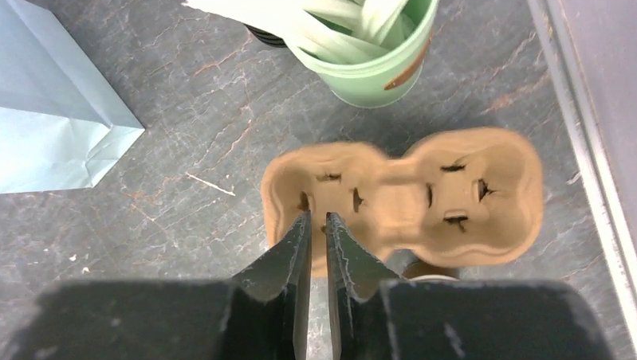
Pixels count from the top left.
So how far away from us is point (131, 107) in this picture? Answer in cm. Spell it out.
Forty-three centimetres.
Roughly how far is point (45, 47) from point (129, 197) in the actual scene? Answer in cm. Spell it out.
Nineteen centimetres.
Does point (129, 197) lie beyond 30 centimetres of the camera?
Yes.
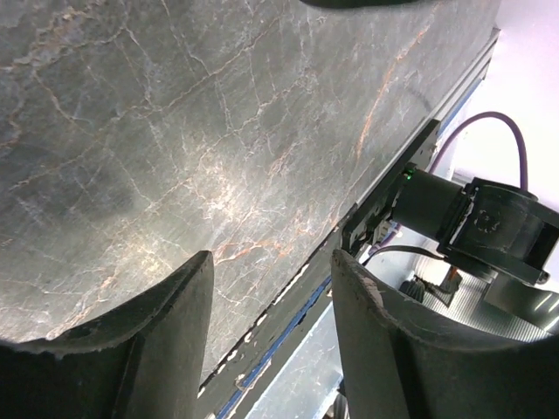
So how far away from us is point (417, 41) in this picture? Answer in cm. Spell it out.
Thirty centimetres.
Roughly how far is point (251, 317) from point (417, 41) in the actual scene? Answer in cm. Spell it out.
Twenty-five centimetres.
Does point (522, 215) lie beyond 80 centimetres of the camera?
No.
